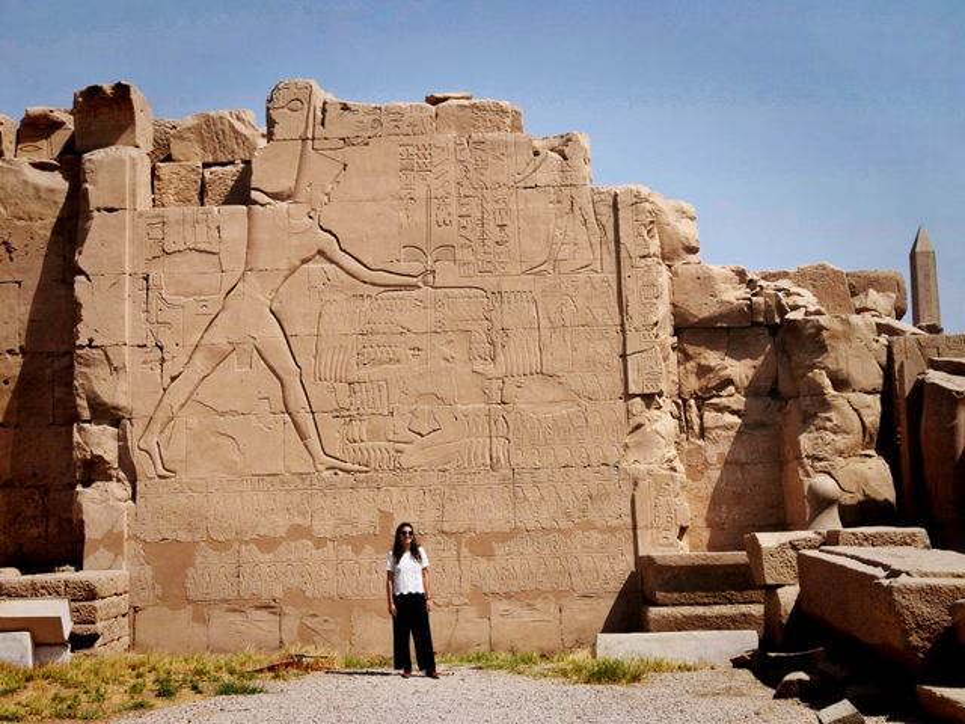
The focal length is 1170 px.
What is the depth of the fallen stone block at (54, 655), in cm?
974.2
